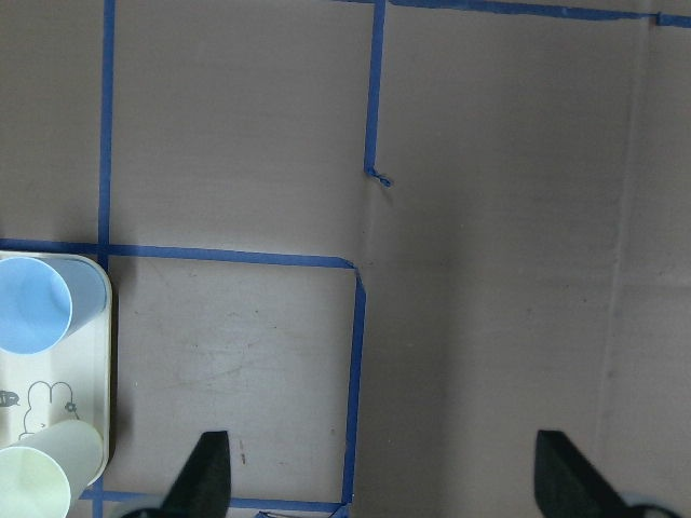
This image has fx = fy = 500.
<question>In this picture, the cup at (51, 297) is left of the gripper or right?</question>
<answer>left</answer>
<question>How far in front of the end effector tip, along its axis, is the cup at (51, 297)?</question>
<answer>11.9 in</answer>
